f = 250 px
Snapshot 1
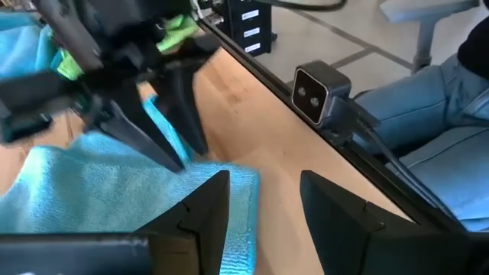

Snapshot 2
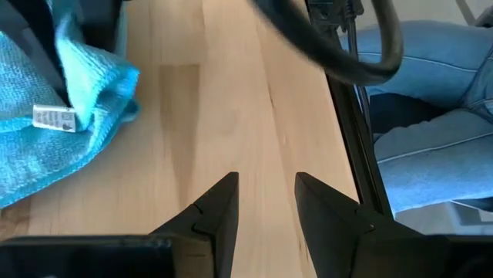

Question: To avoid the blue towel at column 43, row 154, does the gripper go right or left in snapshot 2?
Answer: Right.

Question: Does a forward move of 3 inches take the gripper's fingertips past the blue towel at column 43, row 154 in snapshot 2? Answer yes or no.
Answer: Yes.

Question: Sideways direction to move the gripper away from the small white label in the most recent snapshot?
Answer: Right.

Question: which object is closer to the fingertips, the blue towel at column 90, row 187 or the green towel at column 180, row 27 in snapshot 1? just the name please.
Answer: The green towel.

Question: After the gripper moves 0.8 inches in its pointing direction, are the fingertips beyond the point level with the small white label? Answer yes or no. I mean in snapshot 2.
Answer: No.

